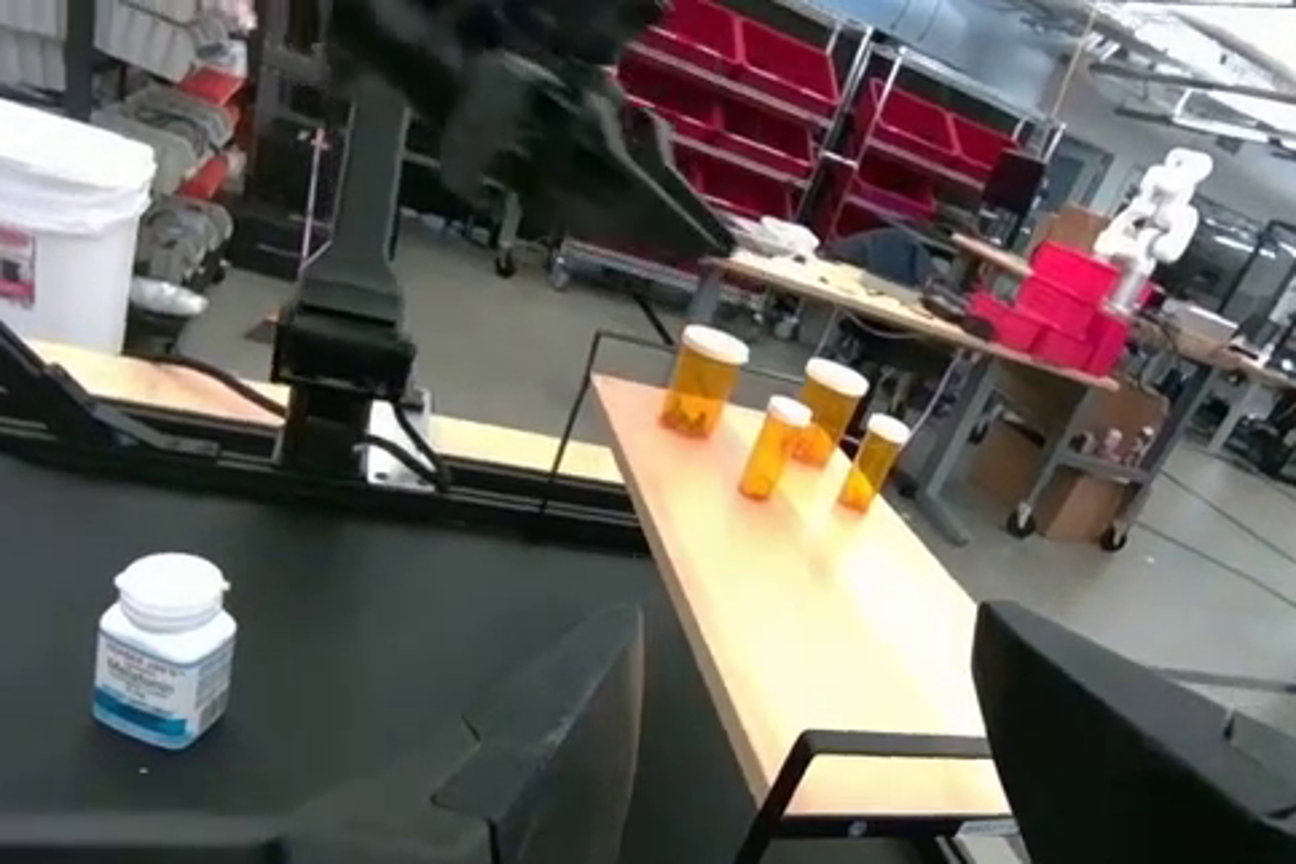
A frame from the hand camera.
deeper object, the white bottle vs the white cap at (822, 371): The white cap
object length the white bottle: 9 centimetres
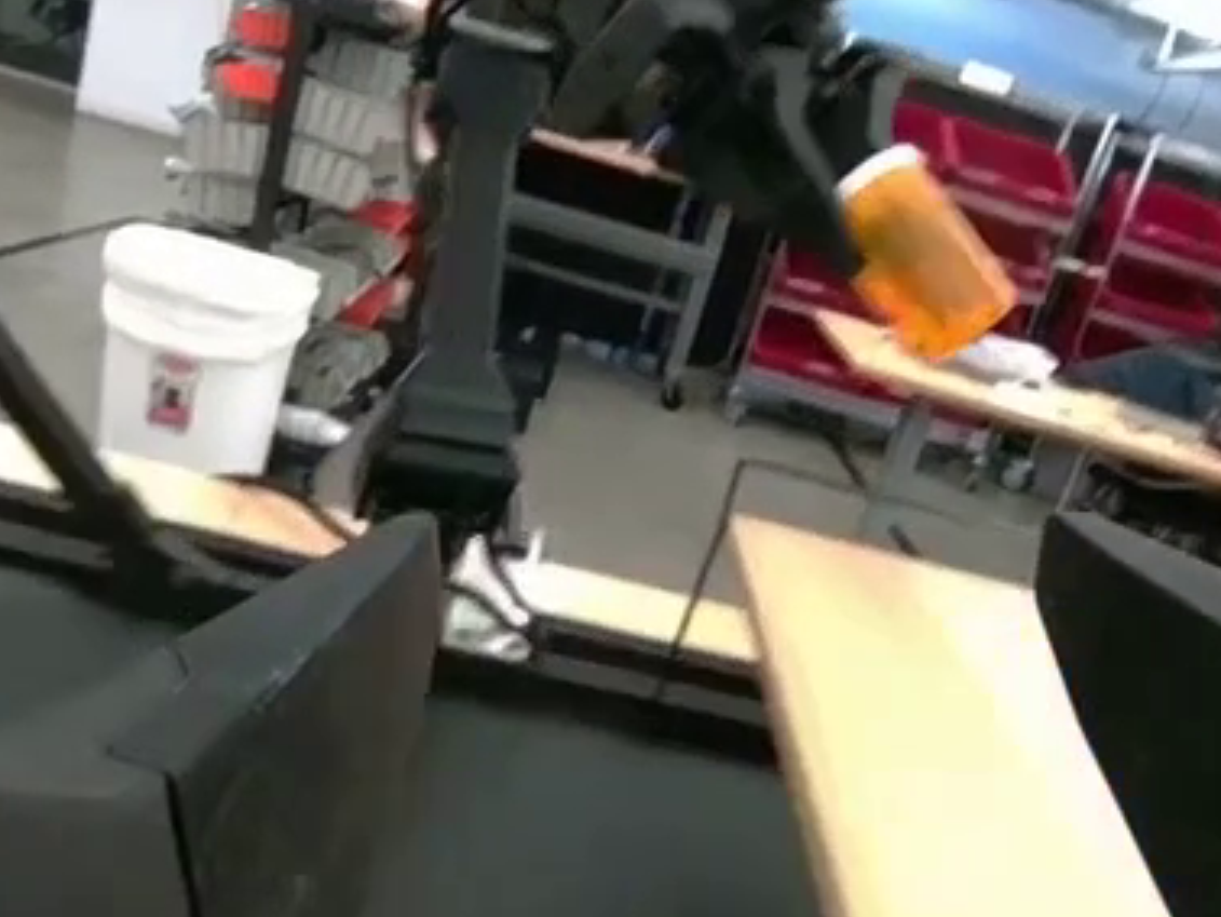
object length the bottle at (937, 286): 7 centimetres
